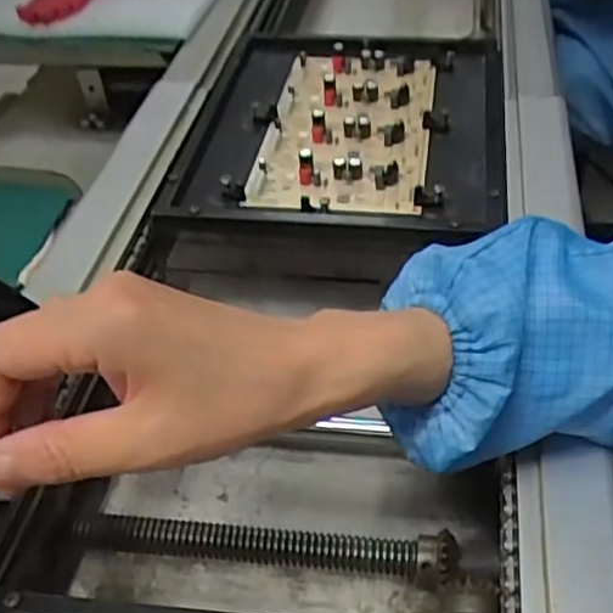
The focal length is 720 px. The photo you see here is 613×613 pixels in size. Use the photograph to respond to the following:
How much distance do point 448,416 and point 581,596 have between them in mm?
92

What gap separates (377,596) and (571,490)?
0.14m

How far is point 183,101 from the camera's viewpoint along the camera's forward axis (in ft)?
1.97

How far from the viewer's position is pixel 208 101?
2.032 ft

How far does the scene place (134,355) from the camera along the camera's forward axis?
0.24 meters

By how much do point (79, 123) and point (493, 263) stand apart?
645mm

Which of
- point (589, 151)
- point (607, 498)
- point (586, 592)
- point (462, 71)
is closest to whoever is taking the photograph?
point (586, 592)

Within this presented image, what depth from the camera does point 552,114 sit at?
1.944 ft

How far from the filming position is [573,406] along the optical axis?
291 millimetres

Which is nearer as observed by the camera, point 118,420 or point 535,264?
point 118,420

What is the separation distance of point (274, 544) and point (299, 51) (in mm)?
435

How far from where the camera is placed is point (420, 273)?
0.31 metres

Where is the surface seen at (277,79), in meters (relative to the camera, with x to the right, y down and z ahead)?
(-0.023, -0.191, 0.631)

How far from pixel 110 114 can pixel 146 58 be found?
149mm

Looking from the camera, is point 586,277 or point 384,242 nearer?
point 586,277

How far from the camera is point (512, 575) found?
30.4 centimetres

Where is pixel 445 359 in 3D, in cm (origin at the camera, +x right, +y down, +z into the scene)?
(5.5, 2.1, 28.1)

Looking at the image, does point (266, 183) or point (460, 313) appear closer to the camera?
point (460, 313)

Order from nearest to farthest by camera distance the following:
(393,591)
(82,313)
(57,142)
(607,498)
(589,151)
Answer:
(82,313)
(607,498)
(393,591)
(57,142)
(589,151)

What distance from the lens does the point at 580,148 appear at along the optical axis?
1.21m

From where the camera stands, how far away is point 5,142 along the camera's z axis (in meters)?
0.82

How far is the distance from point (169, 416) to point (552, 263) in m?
0.17

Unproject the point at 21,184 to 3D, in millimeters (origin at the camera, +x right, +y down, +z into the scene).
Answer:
(-195, -83, 521)
